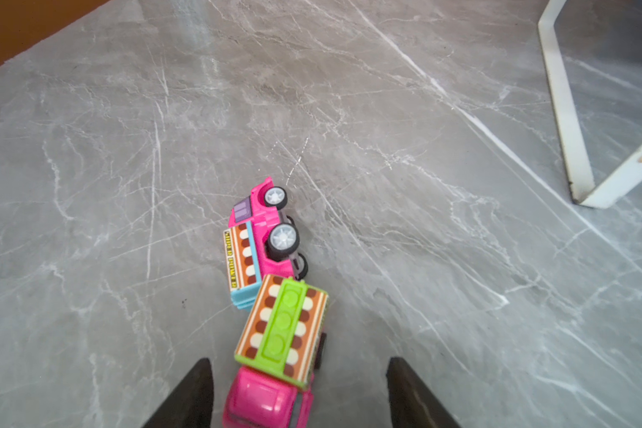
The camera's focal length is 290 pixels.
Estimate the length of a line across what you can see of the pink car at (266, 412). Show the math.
Real size ≈ 2.8 cm
Edge pixels: (226, 398), (305, 427)
Apparent size = √((305 − 226)² + (427 − 398)²) = 84 px
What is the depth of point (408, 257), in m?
0.142
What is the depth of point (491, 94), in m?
0.209
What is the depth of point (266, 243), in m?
0.120
